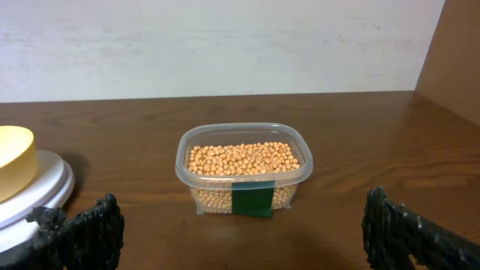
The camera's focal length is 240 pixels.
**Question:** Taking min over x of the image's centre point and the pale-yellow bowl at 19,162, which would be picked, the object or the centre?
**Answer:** the object

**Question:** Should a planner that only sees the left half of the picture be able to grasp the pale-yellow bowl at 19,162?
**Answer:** yes

